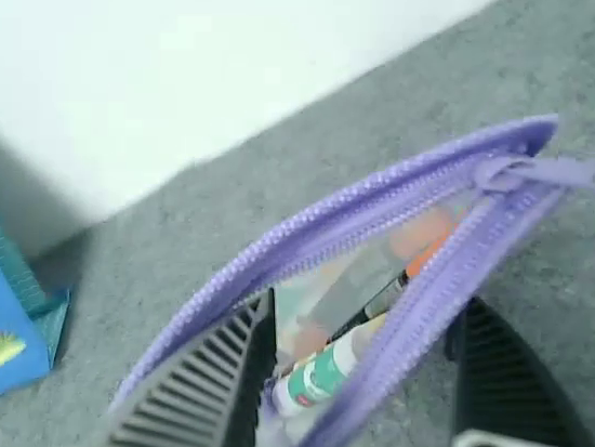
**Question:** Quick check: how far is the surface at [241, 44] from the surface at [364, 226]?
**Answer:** 35.2 centimeters

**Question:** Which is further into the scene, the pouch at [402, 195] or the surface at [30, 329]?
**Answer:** the surface at [30, 329]

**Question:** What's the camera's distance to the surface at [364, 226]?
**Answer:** 10.6 centimeters

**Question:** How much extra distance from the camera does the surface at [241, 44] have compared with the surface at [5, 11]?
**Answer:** 6.0 centimeters

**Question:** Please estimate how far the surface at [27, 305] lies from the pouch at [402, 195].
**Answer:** 37.6 centimeters

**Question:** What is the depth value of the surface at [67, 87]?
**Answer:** 40.4 centimeters

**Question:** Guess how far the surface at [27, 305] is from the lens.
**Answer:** 39.1 centimeters

